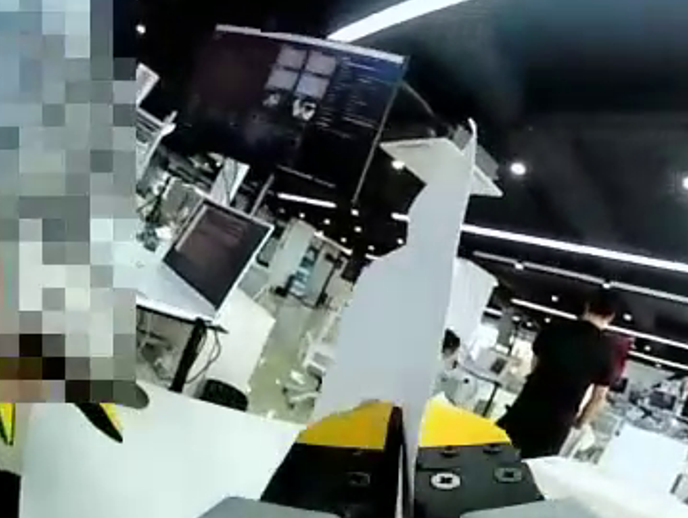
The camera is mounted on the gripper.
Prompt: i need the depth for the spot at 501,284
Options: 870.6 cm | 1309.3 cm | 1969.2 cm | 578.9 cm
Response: 578.9 cm

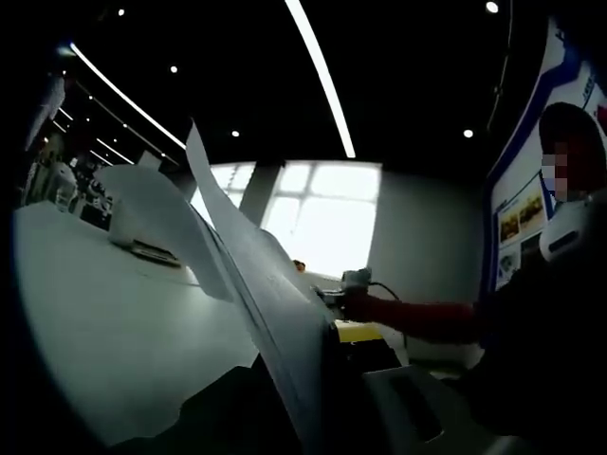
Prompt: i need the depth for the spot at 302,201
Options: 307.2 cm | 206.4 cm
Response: 307.2 cm

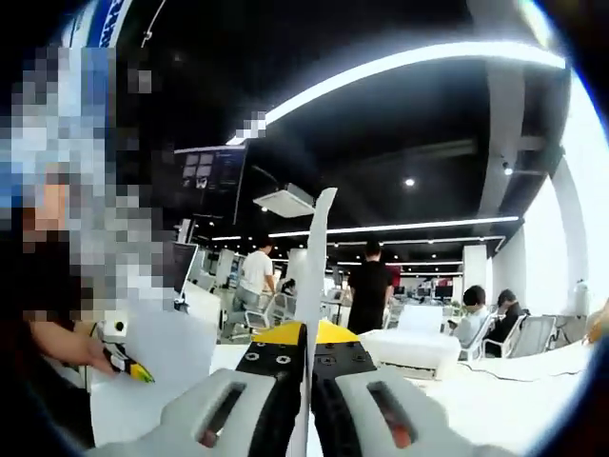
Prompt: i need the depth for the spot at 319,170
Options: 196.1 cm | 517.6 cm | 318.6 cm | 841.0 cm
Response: 318.6 cm

